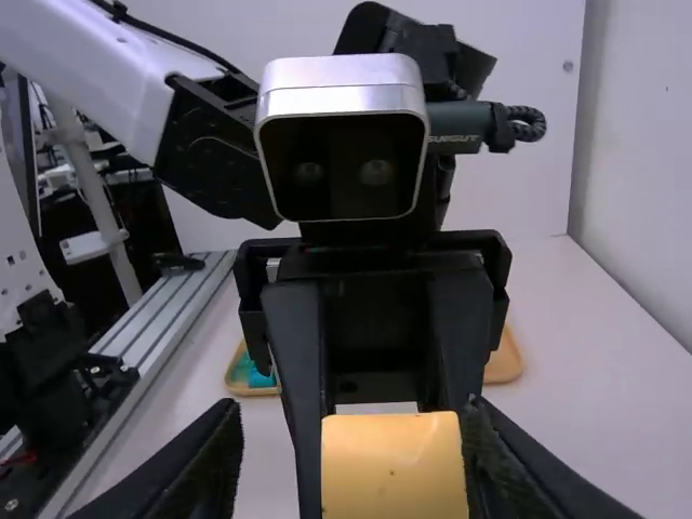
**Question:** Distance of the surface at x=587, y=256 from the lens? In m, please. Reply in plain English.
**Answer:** The range from the camera to the surface at x=587, y=256 is 0.730 metres.

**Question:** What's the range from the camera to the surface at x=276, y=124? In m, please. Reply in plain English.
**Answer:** The surface at x=276, y=124 appears at a camera distance of 0.097 metres.

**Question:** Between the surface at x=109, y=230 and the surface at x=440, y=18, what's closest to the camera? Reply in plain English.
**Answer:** Weighing the surface at x=109, y=230 against the surface at x=440, y=18 for camera distance, the nearer is the surface at x=440, y=18.

